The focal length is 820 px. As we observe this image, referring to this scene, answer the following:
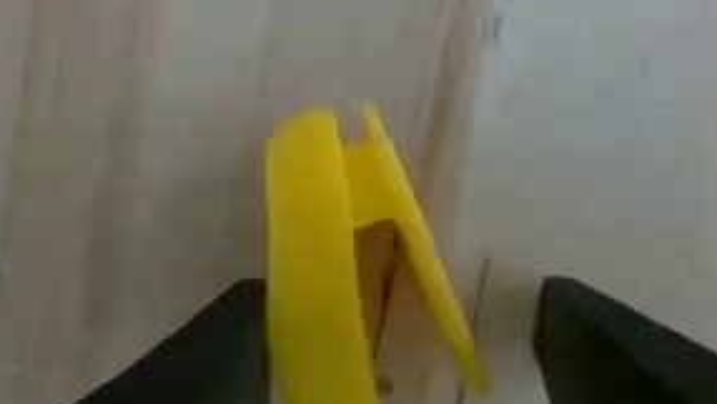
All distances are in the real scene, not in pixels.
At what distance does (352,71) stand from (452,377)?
1.70 inches

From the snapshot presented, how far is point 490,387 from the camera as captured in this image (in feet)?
0.359

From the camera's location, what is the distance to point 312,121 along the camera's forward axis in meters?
0.097

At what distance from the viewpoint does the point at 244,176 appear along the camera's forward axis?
0.110 m

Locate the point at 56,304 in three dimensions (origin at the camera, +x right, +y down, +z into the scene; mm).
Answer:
(-41, 14, 110)

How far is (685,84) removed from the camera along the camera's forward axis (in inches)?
4.31

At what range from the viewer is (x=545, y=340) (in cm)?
10.8

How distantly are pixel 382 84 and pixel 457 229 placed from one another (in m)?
0.022

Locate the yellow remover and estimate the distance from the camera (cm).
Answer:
(349, 274), 9.3 cm

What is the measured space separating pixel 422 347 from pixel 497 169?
26 millimetres

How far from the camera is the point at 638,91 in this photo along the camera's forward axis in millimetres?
109

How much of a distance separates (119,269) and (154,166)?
0.015m

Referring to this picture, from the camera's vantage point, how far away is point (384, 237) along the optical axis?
0.360ft

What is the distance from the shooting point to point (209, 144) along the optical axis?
0.360ft

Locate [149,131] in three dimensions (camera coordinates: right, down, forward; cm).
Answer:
(-2.8, -0.9, 11.0)
